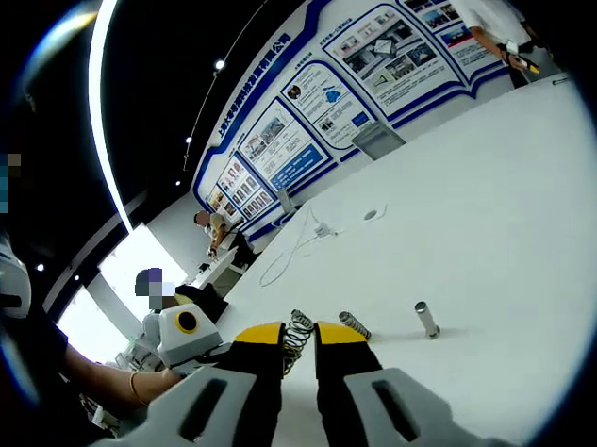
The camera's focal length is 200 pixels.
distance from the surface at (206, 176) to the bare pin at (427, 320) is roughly 4.47 meters
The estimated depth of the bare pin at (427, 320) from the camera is 0.14 meters.
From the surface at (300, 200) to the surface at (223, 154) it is 1.64 meters.
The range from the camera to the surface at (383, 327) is 0.21 meters.
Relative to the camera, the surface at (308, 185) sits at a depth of 2.81 meters.
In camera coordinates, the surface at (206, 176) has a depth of 3.91 meters.
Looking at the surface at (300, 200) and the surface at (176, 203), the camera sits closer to the surface at (300, 200).
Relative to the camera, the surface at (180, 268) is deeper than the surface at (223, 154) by 0.73 meters.
